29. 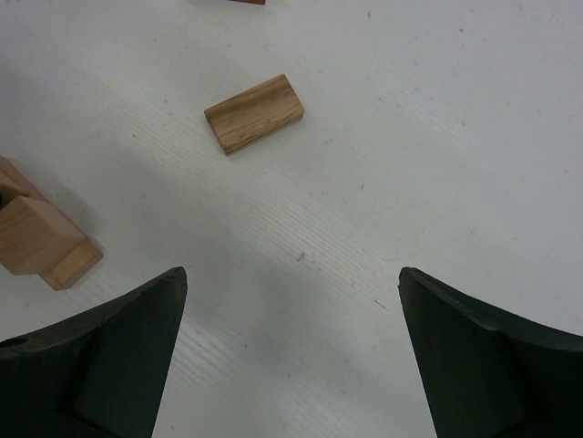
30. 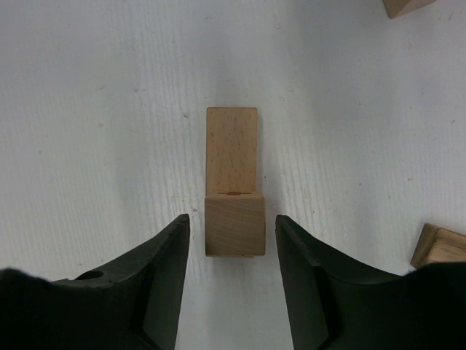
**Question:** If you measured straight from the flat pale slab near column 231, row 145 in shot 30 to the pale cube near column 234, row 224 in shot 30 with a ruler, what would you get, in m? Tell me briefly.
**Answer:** Approximately 0.050 metres.

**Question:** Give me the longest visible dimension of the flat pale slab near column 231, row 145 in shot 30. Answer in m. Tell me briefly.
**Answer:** Approximately 0.084 metres.

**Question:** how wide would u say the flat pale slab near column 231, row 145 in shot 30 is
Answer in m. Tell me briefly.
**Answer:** My estimate is 0.030 metres.

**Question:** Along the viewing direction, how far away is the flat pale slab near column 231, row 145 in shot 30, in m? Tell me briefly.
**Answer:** Looks like 0.168 metres.

